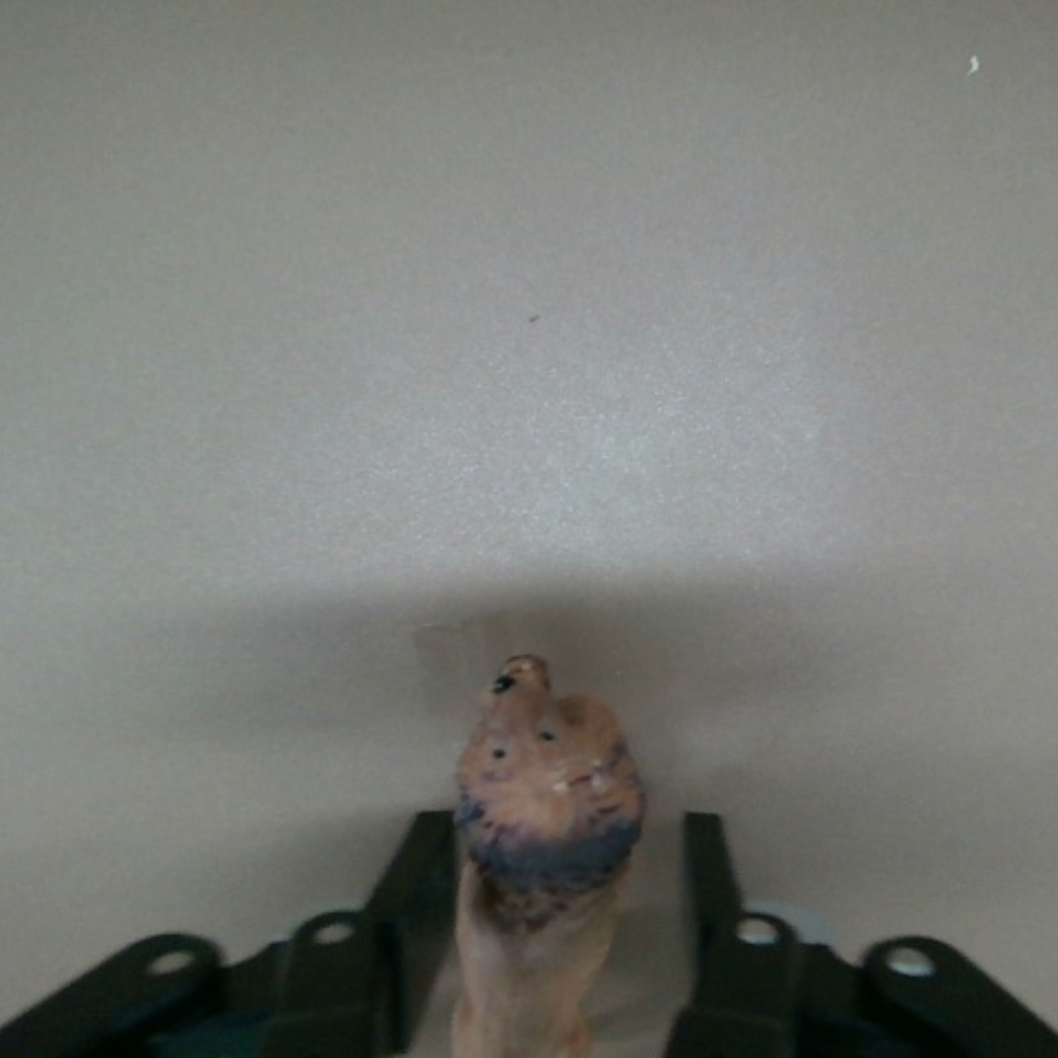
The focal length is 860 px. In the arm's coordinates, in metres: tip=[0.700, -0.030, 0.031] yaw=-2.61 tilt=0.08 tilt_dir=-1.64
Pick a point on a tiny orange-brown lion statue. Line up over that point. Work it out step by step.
Tiny orange-brown lion statue: at (545, 849)
Spot straight below the gripper: (566, 861)
Offset right in the picture ≈ -0.002 m
Offset up in the picture ≈ 0.012 m
Picture right, in the arm's axes = (cos(yaw), sin(yaw)) = (cos(-2.61), sin(-2.61)) = (-0.862, -0.507)
Picture up, in the arm's axes = (-sin(yaw), cos(yaw)) = (0.507, -0.862)
Move = offset right × picture right + offset up × picture up = -0.002 × (-0.862, -0.507) + 0.012 × (0.507, -0.862) = (0.008, -0.009) m
Goal = tip + move = (0.700, -0.030) + (0.008, -0.009) = (0.708, -0.039) m
Distance to move = √(0.008² + (-0.009)²) = 0.012 m
Already lined up (within 0.02 m)? 0.012 < 0.02, so yes
